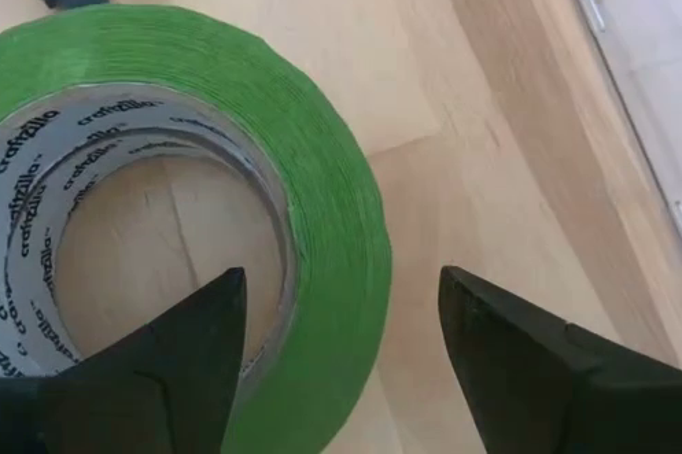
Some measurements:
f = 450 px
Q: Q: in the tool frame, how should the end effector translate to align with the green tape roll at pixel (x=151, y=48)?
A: Move 1.8 inches left and 2.2 inches up.
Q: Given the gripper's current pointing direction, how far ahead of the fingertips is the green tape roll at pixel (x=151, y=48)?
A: Estimated 0.4 inches.
